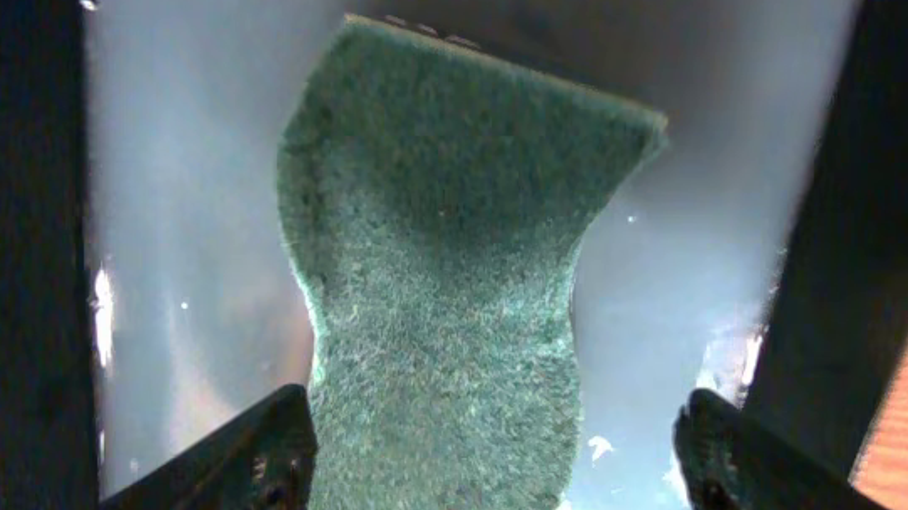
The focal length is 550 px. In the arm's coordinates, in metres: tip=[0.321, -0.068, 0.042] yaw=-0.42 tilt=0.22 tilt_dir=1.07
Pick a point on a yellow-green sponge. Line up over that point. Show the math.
Yellow-green sponge: pixel (460, 156)
Where the gripper would land: (490, 321)
Offset right in the image ≈ -0.008 m
Offset up in the image ≈ 0.040 m
Image right, in the arm's axes = (cos(yaw), sin(yaw)) = (cos(-0.42), sin(-0.42)) = (0.913, -0.408)
Image up, in the arm's axes = (-sin(yaw), cos(yaw)) = (0.408, 0.913)
Move = offset right × image right + offset up × image up = -0.008 × (0.913, -0.408) + 0.040 × (0.408, 0.913) = (0.009, 0.040) m
Goal = tip + move = (0.321, -0.068) + (0.009, 0.040) = (0.330, -0.028) m
Distance to move = √(0.009² + 0.040²) = 0.041 m
Lined up already (within 0.02 m)? 0.041 ≥ 0.02, so no
